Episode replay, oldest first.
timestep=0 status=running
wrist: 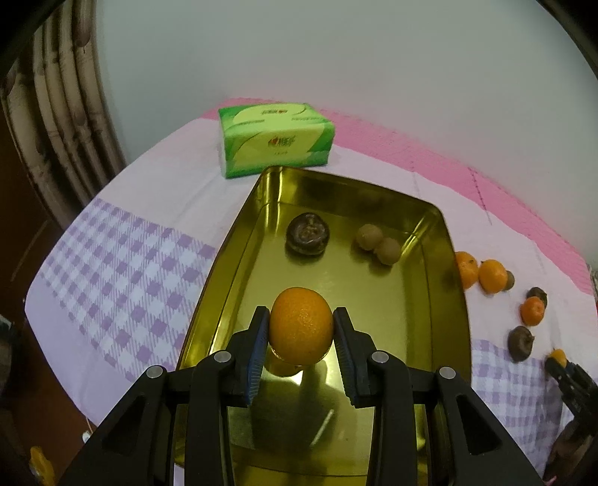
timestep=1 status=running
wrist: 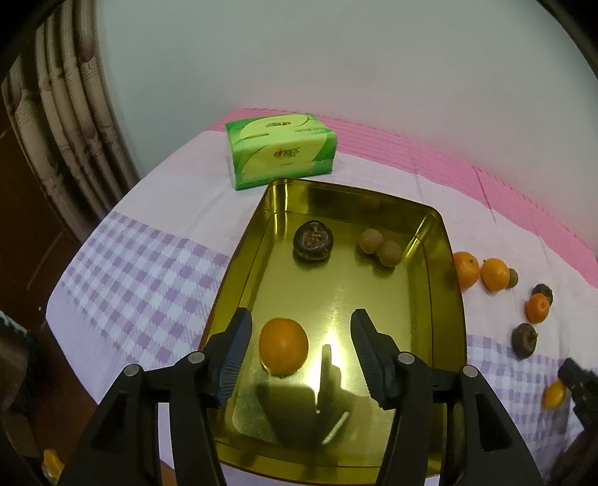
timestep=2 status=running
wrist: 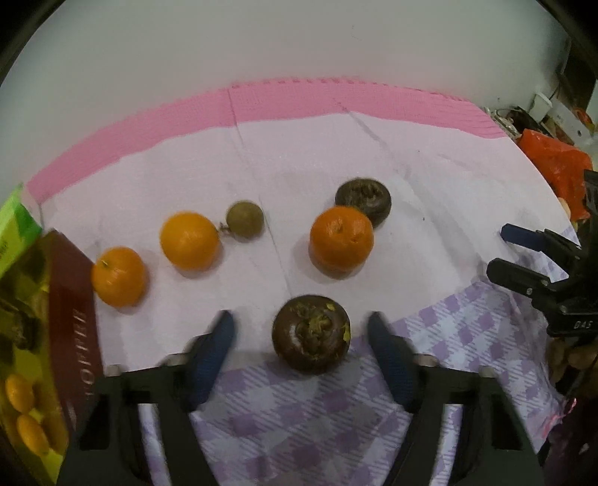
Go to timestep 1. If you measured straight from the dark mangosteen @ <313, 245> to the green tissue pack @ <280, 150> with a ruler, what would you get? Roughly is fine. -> 0.13 meters
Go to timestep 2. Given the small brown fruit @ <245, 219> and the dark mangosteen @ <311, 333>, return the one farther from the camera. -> The small brown fruit
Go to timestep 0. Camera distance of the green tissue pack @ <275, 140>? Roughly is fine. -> 0.23 meters
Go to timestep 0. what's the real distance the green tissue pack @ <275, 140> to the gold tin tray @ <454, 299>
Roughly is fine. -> 0.24 meters
